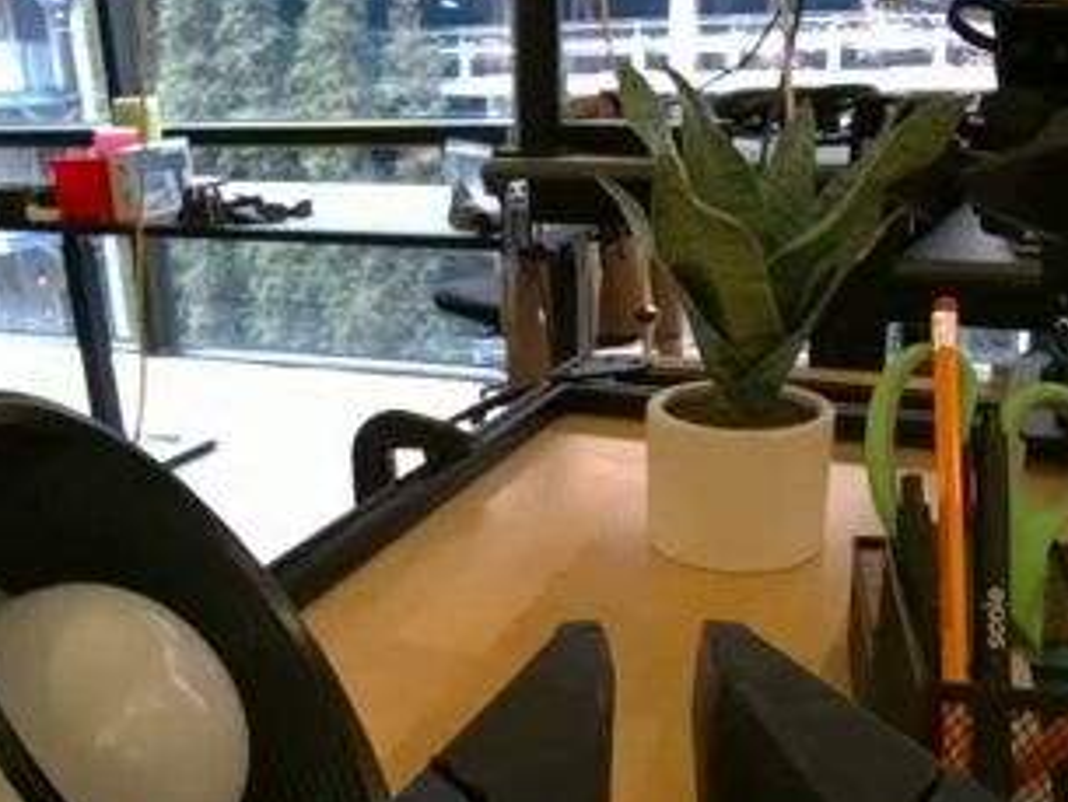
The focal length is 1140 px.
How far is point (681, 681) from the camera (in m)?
0.48
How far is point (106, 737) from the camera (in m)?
0.17
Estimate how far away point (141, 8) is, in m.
3.39
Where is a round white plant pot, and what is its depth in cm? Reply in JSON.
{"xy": [737, 481], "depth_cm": 55.8}
